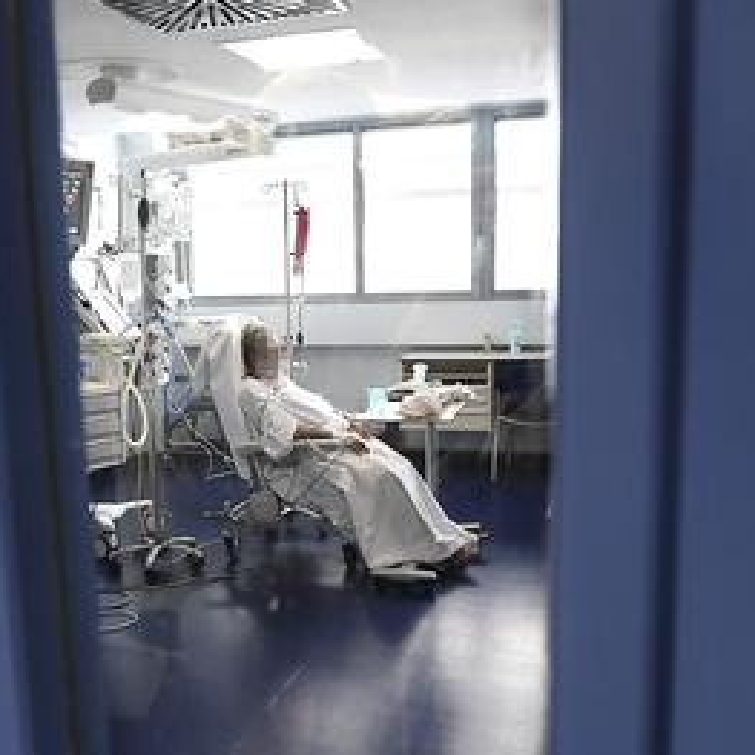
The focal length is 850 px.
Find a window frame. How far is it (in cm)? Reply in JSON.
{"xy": [475, 199], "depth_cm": 449.7}
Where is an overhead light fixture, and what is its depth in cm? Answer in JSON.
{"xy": [165, 101], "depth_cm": 367.7}
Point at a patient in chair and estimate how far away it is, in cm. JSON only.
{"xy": [345, 469], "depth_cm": 316.3}
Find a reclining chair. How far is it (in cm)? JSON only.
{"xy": [256, 457], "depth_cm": 333.2}
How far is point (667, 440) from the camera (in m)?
0.92
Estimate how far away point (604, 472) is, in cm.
92.2
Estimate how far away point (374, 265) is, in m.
4.74
